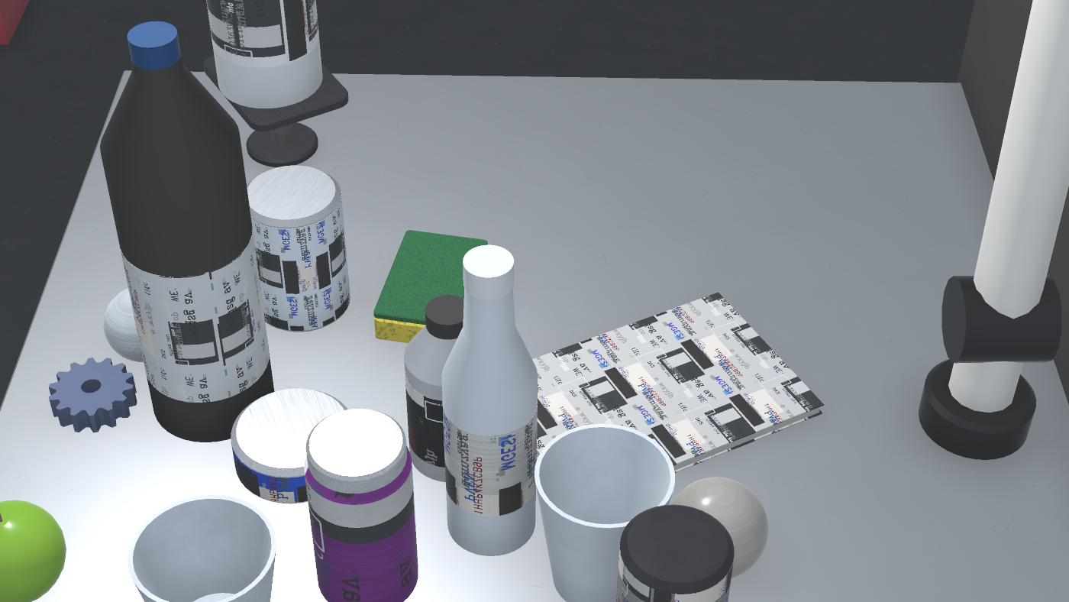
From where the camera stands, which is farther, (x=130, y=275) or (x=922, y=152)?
(x=922, y=152)

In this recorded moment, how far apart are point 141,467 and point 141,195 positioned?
8.78 inches

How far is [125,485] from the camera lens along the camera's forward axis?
1.121 m

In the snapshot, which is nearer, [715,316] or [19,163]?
[715,316]

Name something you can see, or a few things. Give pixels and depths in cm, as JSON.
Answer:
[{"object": "sponge", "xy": [420, 281], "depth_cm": 124.4}, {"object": "can", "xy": [279, 441], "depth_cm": 110.5}]

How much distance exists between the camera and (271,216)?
1171 mm

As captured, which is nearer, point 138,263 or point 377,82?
point 138,263

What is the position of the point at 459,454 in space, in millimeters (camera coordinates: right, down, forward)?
(-48, 97, 1021)

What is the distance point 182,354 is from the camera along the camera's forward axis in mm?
1096

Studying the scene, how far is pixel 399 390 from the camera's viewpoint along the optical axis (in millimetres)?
1194

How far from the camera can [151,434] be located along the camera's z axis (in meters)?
1.158

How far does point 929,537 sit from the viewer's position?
3.584 ft

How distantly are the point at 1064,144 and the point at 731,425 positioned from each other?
308 mm

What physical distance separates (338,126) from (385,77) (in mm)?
87

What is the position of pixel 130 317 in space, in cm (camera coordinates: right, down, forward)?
(-29.4, 1.2, 117.6)

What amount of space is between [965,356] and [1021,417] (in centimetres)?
7.8

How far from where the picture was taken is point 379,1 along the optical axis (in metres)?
3.131

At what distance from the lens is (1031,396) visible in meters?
1.146
